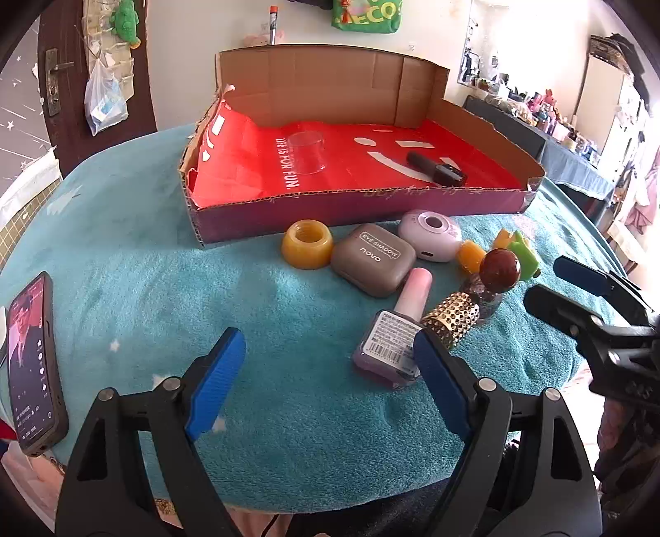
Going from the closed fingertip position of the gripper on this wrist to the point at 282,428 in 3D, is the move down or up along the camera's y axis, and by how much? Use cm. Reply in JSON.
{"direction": "down", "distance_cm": 4.3}

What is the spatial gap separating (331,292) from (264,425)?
0.291 feet

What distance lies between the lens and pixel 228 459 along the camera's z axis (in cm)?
8.7

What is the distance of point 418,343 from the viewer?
107 mm

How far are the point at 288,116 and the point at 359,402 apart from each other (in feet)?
1.27

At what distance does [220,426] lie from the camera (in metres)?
0.10

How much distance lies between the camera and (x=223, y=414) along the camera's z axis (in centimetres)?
10.2

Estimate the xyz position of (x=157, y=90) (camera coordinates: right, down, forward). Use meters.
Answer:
(-0.933, -0.952, 0.916)

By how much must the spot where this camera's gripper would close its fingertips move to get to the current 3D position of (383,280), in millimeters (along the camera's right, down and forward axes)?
(34, -25, 21)

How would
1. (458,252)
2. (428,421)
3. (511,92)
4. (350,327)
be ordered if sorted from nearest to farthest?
(428,421), (350,327), (458,252), (511,92)

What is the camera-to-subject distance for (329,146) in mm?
302

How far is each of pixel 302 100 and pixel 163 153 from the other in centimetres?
22.7

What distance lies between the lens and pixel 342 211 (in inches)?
7.23

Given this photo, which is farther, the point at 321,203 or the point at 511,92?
the point at 511,92

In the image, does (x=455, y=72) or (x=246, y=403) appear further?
(x=455, y=72)

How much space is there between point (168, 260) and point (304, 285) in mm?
107

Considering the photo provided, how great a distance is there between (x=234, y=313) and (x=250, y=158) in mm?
182

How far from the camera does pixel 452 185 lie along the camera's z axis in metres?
0.24

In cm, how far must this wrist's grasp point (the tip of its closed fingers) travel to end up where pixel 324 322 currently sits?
1.3

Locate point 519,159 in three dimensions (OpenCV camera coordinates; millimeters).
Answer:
(239, -130, 230)

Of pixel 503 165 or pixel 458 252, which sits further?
pixel 503 165

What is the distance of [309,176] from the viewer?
24.6cm

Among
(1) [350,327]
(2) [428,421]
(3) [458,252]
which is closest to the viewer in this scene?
(2) [428,421]

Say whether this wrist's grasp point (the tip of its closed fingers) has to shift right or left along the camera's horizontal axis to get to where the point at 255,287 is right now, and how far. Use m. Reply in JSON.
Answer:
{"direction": "left", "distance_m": 0.045}

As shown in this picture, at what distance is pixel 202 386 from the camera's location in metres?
0.07

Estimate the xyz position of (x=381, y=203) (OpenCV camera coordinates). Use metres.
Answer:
(0.040, -0.045, 0.183)

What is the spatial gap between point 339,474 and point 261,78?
42.9 cm
